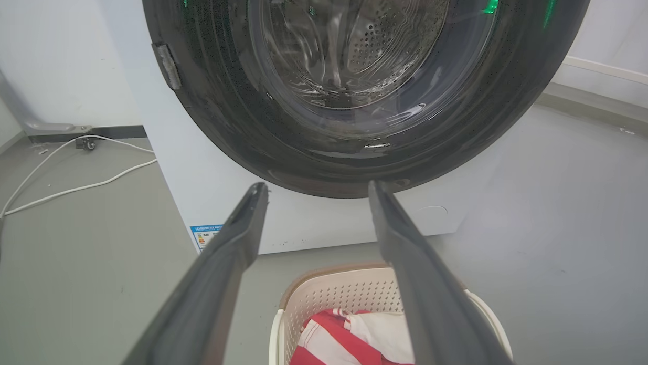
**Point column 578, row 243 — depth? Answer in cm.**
about 64.6 centimeters

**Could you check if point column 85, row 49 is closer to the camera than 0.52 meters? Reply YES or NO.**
NO

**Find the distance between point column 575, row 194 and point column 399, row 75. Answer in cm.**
about 81.0 centimeters

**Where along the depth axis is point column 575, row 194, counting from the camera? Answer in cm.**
about 78.2 centimeters

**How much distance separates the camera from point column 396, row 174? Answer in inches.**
about 16.4 inches

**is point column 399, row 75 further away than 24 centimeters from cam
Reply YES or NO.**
YES

